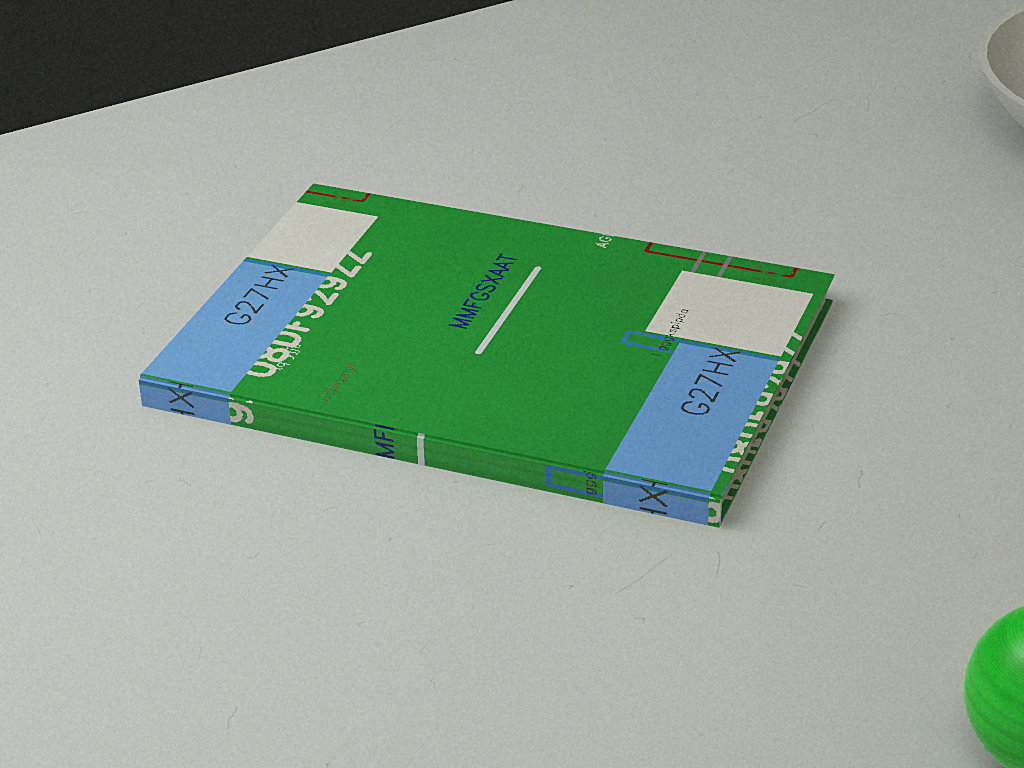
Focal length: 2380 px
The Euclidean distance from the spot at pixel (600, 234) to the book @ (500, 350) measures 7.3 cm.
In the depth comparison of the book @ (500, 350) and the spot at pixel (662, 34), the closer one is the book @ (500, 350).
Along the camera's viewing axis, the spot at pixel (284, 410) is 68.3 cm out.
Measured from the camera, the spot at pixel (600, 234) is 75.8 cm away.
The estimated depth of the spot at pixel (196, 369) from the camera is 69.9 cm.
Between the spot at pixel (143, 5) and the spot at pixel (533, 631), the one that comes first in depth is the spot at pixel (533, 631).
The camera sees the spot at pixel (418, 459) at a depth of 67.4 cm.
